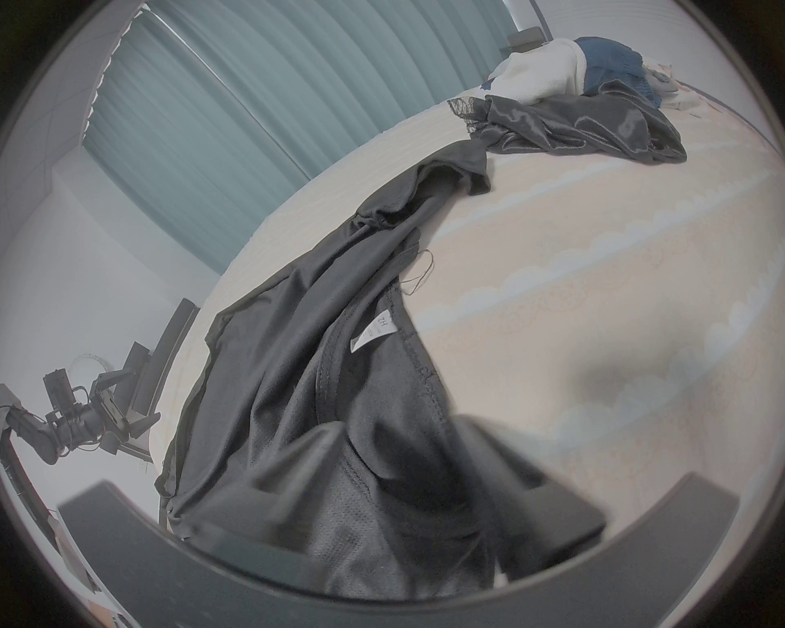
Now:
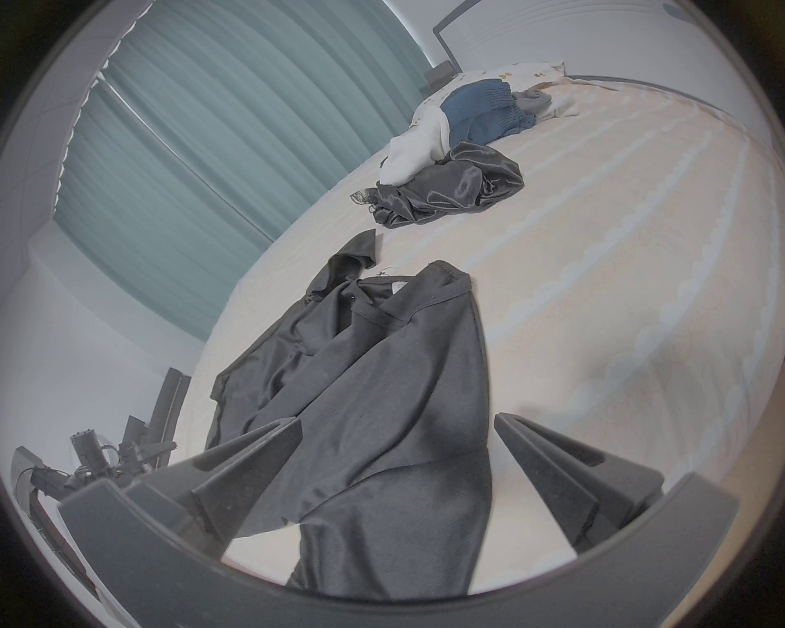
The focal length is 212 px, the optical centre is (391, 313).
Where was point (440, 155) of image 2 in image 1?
[574, 89]
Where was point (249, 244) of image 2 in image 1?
[285, 181]
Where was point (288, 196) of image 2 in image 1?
[337, 135]
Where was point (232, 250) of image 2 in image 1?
[266, 185]
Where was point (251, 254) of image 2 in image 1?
[285, 192]
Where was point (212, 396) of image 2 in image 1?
[207, 339]
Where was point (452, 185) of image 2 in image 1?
[612, 119]
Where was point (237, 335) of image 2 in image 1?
[252, 270]
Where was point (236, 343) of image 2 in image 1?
[249, 279]
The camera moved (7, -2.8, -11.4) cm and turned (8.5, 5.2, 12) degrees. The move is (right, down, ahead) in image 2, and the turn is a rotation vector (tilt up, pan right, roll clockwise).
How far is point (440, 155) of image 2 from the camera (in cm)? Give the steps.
In image 1: (574, 89)
Lens distortion: too large to triangulate
Depth ≈ 29.1 cm
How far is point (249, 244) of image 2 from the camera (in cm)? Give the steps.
In image 1: (285, 181)
Lens distortion: too large to triangulate
Depth ≈ 147.5 cm
